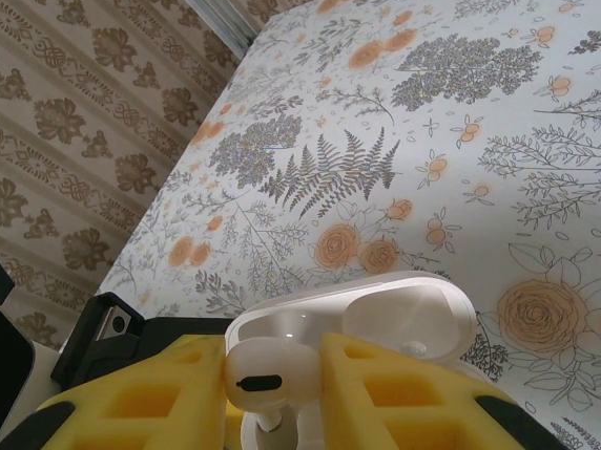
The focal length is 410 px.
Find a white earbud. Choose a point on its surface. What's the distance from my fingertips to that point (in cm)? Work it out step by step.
Where the fingertips would meet: at (273, 354), depth ≈ 9.3 cm
White earbud: at (256, 379), depth ≈ 7.8 cm
Forward = object depth − fingertip depth = 7.8 − 9.3 = -1.5 cm
Right of the fingertips ≈ -0.3 cm
Down from the fingertips ≈ -0.1 cm
Distance = √(forward² + right² + down²) = √((-1.5)² + (-0.3)² + (-0.1)²) = 1.5 cm
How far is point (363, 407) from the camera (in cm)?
6.1
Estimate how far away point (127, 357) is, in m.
0.129
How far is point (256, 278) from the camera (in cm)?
36.9
